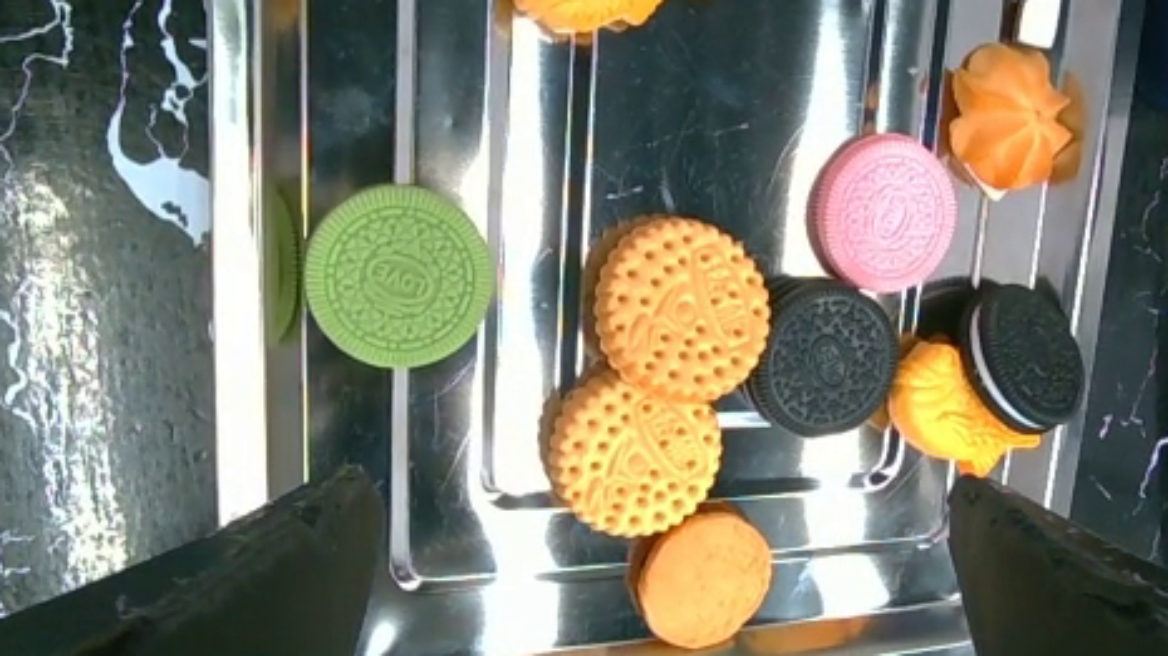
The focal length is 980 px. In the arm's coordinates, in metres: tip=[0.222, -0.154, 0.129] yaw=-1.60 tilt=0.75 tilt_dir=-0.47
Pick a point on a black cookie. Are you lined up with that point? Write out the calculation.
Black cookie: at (825, 373)
Going straight down, the gripper lands at: (507, 345)
Error right in the image ~ 0.087 m
Error up in the image ~ -0.010 m
Image right, in the arm's axes = (cos(yaw), sin(yaw)) = (cos(-1.60), sin(-1.60)) = (-0.029, -1.000)
Image up, in the arm's axes = (-sin(yaw), cos(yaw)) = (1.000, -0.029)
Move = error right * image right + error up * image up = 0.087 * (-0.029, -1.000) + (-0.010) * (1.000, -0.029) = (-0.013, -0.087) m
Target = tip + move = (0.222, -0.154) + (-0.013, -0.087) = (0.209, -0.241) m
Distance to move = sqrt((-0.013)**2 + (-0.087)**2) = 0.088 m
Lined up (within 0.02 m)? 0.088 >= 0.02, so no
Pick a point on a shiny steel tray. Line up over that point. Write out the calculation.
Shiny steel tray: at (373, 59)
Going straight down, the gripper lands at: (507, 345)
Error right in the image ~ -0.031 m
Error up in the image ~ 0.071 m
Image right, in the arm's axes = (cos(yaw), sin(yaw)) = (cos(-1.60), sin(-1.60)) = (-0.029, -1.000)
Image up, in the arm's axes = (-sin(yaw), cos(yaw)) = (1.000, -0.029)
Move = error right * image right + error up * image up = -0.031 * (-0.029, -1.000) + 0.071 * (1.000, -0.029) = (0.072, 0.029) m
Target = tip + move = (0.222, -0.154) + (0.072, 0.029) = (0.294, -0.125) m
Distance to move = sqrt(0.072**2 + 0.029**2) = 0.078 m
Lined up before the move (within 0.02 m)? 0.078 >= 0.02, so no
